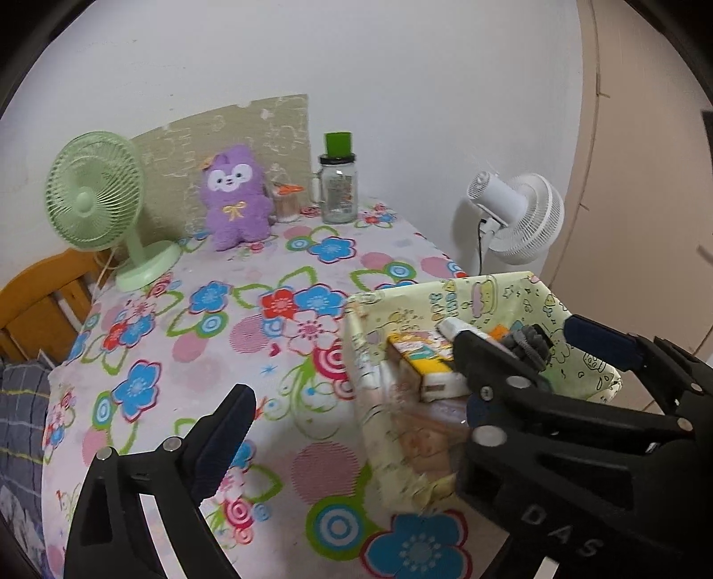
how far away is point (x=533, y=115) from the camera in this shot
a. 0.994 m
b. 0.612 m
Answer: b
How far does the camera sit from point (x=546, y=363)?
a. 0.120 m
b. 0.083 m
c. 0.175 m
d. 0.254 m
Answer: c
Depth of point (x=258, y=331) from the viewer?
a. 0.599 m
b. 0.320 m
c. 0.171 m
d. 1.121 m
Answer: b
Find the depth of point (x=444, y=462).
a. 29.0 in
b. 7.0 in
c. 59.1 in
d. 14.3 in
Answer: b
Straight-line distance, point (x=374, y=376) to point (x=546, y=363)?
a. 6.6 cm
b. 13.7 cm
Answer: b
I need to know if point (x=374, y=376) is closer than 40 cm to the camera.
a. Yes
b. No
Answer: a
